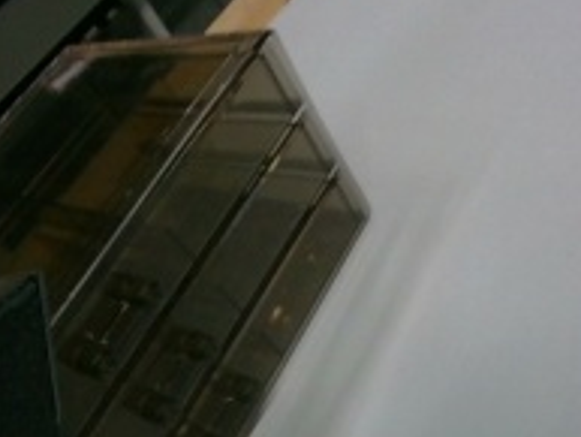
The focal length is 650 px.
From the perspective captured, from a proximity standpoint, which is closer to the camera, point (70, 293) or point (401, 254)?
point (70, 293)

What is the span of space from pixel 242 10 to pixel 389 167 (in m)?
0.264

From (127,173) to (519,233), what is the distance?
18.4 cm

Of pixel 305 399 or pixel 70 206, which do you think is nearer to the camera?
pixel 305 399

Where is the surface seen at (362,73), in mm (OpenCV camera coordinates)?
(42, -82, 378)

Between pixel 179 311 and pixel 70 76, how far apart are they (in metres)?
0.152

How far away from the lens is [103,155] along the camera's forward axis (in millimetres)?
324

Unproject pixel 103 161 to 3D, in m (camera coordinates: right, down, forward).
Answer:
(-0.091, -0.027, 0.324)

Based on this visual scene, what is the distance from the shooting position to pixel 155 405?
0.218 metres

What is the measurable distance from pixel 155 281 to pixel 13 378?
131 millimetres

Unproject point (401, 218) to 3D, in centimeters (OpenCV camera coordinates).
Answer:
(5.1, 0.0, 29.4)

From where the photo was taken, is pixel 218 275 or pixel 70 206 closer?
pixel 218 275

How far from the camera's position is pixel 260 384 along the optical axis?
10.26 inches

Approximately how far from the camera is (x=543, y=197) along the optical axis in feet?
0.877

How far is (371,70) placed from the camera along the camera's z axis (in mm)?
376

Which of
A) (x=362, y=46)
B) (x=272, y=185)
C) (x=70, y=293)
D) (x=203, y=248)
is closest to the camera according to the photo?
(x=70, y=293)

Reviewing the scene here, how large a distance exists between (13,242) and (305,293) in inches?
5.33

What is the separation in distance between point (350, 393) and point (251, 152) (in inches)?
3.88

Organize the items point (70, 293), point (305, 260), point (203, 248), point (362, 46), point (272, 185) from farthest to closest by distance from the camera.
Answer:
point (362, 46), point (305, 260), point (272, 185), point (203, 248), point (70, 293)

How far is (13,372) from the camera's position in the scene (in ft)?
0.262

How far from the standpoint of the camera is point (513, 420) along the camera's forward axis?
0.213 metres

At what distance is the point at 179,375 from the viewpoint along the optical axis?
22.5 centimetres

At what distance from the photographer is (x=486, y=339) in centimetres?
23.7
